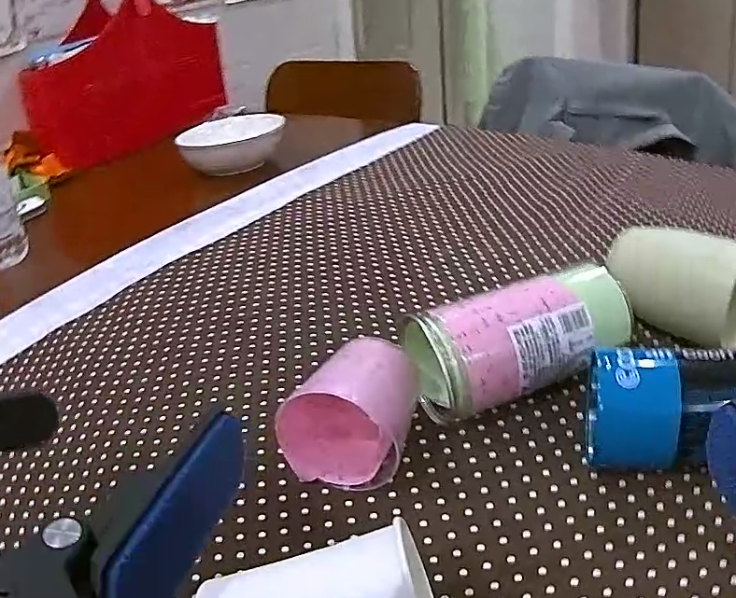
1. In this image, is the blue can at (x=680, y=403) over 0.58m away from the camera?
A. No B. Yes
A.
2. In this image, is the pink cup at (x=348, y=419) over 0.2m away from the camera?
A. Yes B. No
A.
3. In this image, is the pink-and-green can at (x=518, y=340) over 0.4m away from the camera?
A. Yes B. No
B.
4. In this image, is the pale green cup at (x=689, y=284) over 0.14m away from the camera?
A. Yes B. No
A.
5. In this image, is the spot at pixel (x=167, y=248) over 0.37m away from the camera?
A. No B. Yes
B.
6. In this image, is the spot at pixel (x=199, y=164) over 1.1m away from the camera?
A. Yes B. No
B.
